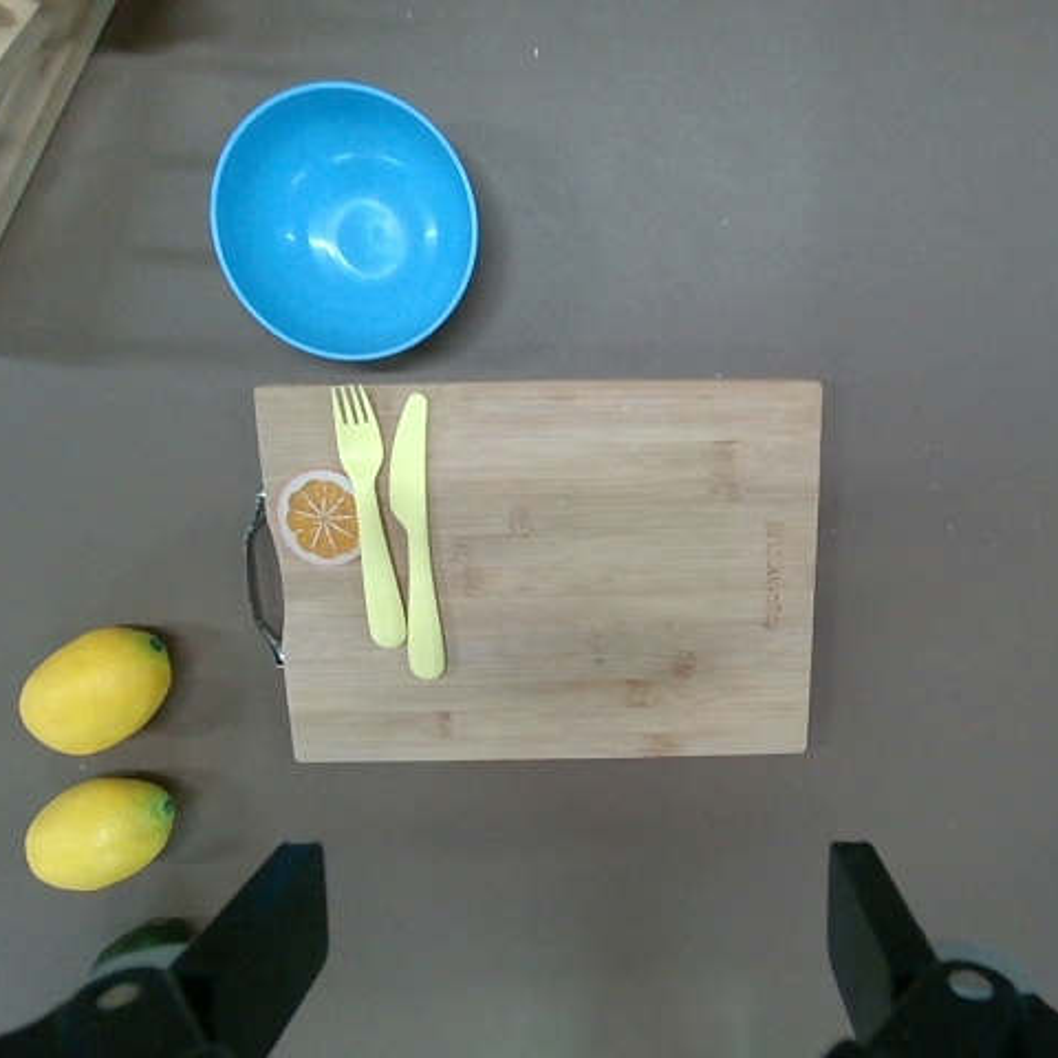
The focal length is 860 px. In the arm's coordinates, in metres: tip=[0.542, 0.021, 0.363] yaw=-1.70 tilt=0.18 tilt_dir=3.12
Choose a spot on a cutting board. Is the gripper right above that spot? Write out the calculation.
Cutting board: at (622, 527)
Where the gripper would land: (603, 487)
Gap right in the picture ≈ 0.010 m
Gap up in the picture ≈ -0.025 m
Picture right, in the arm's axes = (cos(yaw), sin(yaw)) = (cos(-1.70), sin(-1.70)) = (-0.129, -0.992)
Picture up, in the arm's axes = (-sin(yaw), cos(yaw)) = (0.992, -0.129)
Move = gap right × picture right + gap up × picture up = 0.010 × (-0.129, -0.992) + (-0.025) × (0.992, -0.129) = (-0.026, -0.007) m
New position = tip + move = (0.542, 0.021) + (-0.026, -0.007) = (0.516, 0.014) m
Length of the move = √((-0.026)² + (-0.007)²) = 0.027 m
Lined up (within 0.02 m)? 0.027 ≥ 0.02, so no
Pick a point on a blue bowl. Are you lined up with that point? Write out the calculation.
Blue bowl: at (344, 219)
Where the gripper would land: (603, 487)
Gap right in the picture ≈ -0.138 m
Gap up in the picture ≈ 0.153 m
Picture right, in the arm's axes = (cos(yaw), sin(yaw)) = (cos(-1.70), sin(-1.70)) = (-0.129, -0.992)
Picture up, in the arm's axes = (-sin(yaw), cos(yaw)) = (0.992, -0.129)
Move = gap right × picture right + gap up × picture up = -0.138 × (-0.129, -0.992) + 0.153 × (0.992, -0.129) = (0.170, 0.117) m
New position = tip + move = (0.542, 0.021) + (0.170, 0.117) = (0.712, 0.138) m
Length of the move = √(0.170² + 0.117²) = 0.206 m
Lined up (within 0.02 m)? 0.206 ≥ 0.02, so no
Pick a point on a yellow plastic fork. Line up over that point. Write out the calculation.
Yellow plastic fork: at (358, 430)
Where the gripper would land: (603, 487)
Gap right in the picture ≈ -0.140 m
Gap up in the picture ≈ 0.037 m
Picture right, in the arm's axes = (cos(yaw), sin(yaw)) = (cos(-1.70), sin(-1.70)) = (-0.129, -0.992)
Picture up, in the arm's axes = (-sin(yaw), cos(yaw)) = (0.992, -0.129)
Move = gap right × picture right + gap up × picture up = -0.140 × (-0.129, -0.992) + 0.037 × (0.992, -0.129) = (0.055, 0.134) m
New position = tip + move = (0.542, 0.021) + (0.055, 0.134) = (0.597, 0.155) m
Length of the move = √(0.055² + 0.134²) = 0.145 m
Lined up already (within 0.02 m)? 0.145 ≥ 0.02, so no
